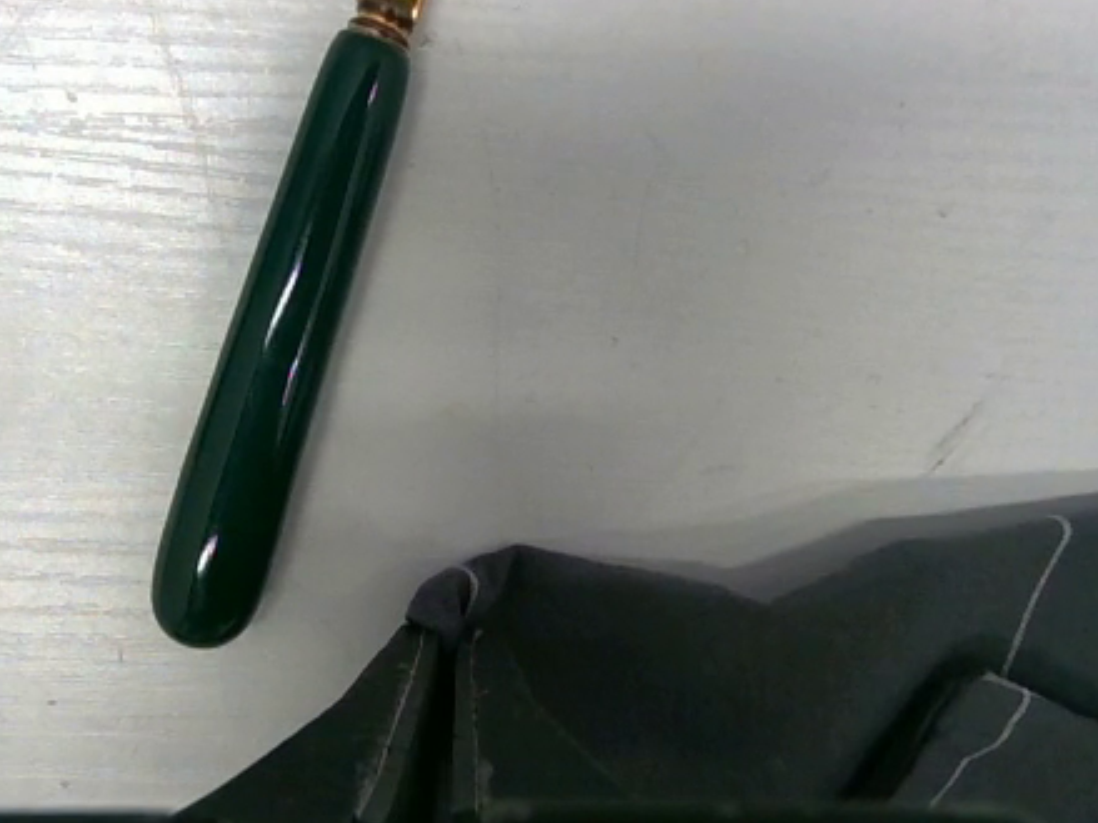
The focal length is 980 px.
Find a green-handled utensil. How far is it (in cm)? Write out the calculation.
Pixel: (233, 491)
Edges: (252, 263), (346, 290)
Size in the image = sqrt((346 - 252)**2 + (290 - 263)**2) = 98 px
Real size ~ 1.2 cm
Distance from the camera = focal length * real size / size in the image = 980 * 1.2 / 98 = 12.0 cm
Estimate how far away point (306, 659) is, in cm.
14.5
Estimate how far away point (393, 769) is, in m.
0.09
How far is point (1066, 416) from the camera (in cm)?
14.6
